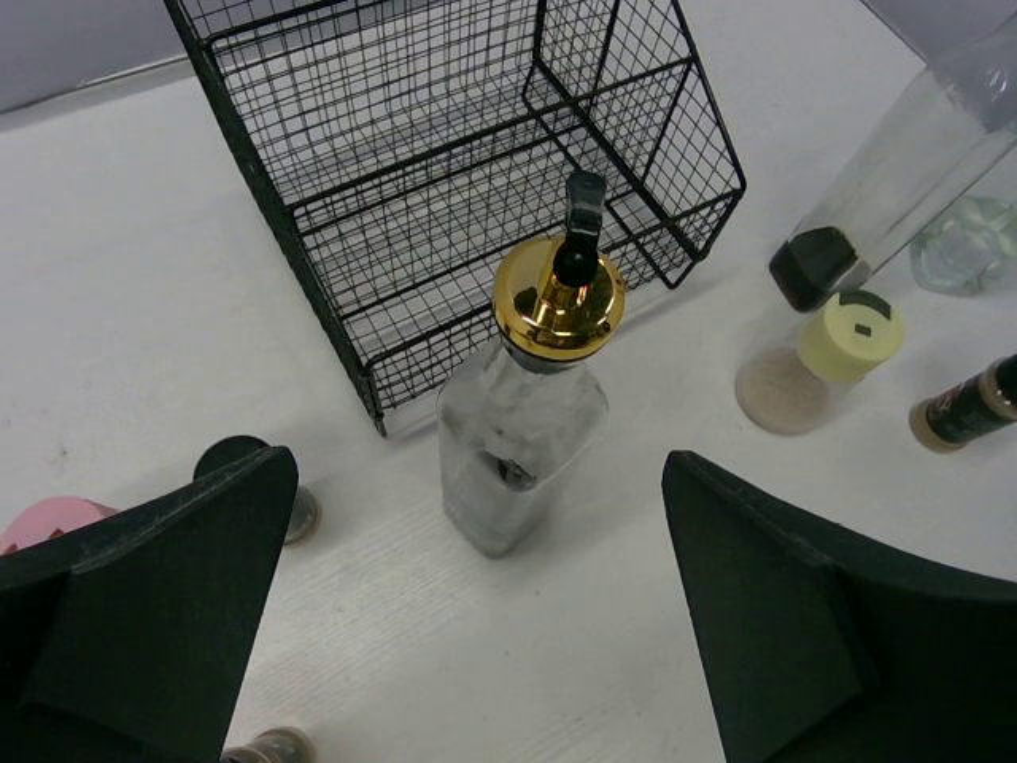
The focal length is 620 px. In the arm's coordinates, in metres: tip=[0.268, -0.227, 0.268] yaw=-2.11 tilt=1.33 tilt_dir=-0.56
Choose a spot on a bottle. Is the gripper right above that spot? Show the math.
Bottle: pixel (947, 127)
Going straight down, the gripper lands at: (458, 598)
Error right in the image ≈ 0.242 m
Error up in the image ≈ 0.216 m
Image right, in the arm's axes = (cos(yaw), sin(yaw)) = (cos(-2.11), sin(-2.11)) = (-0.513, -0.858)
Image up, in the arm's axes = (-sin(yaw), cos(yaw)) = (0.858, -0.513)
Move = error right · image right + error up · image up = 0.242 · (-0.513, -0.858) + 0.216 · (0.858, -0.513) = (0.061, -0.318) m
Target = tip + move = (0.268, -0.227) + (0.061, -0.318) = (0.329, -0.545) m
Distance to move = √(0.061² + (-0.318)²) = 0.324 m
Lined up (within 0.02 m)? 0.324 ≥ 0.02, so no
